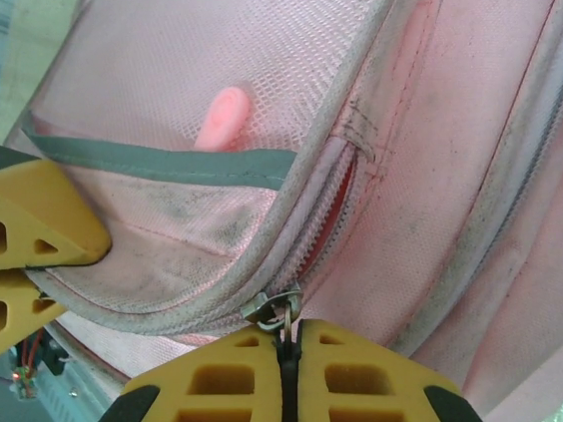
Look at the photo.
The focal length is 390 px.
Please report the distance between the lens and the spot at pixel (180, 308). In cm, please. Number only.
9.4
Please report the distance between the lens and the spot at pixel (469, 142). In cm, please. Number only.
11.1
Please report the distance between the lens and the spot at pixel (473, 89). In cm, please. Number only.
11.2
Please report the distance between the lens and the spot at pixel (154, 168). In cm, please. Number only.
11.4
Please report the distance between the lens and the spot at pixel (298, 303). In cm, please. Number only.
8.9
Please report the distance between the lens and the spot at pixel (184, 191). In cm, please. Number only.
10.4
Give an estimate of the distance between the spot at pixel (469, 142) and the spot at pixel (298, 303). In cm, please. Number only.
6.8
